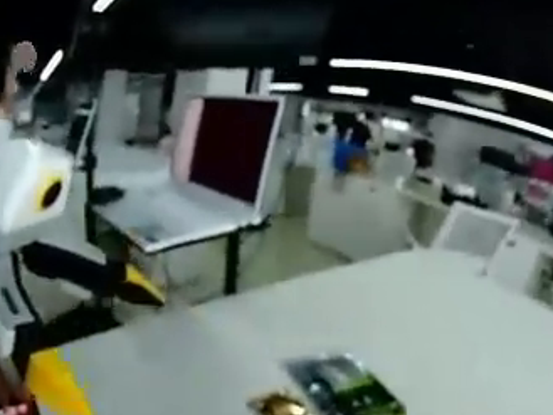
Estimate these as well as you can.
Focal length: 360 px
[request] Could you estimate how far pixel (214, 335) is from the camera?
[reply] Looks like 0.533 m.
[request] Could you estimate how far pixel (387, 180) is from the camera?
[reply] Looks like 2.938 m.
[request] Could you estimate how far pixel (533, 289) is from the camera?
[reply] Looks like 1.982 m.
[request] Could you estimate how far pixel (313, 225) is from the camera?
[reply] Looks like 3.302 m.
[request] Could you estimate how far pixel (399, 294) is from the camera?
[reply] Looks like 0.771 m.
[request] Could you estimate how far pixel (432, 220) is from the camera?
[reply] Looks like 2.572 m.
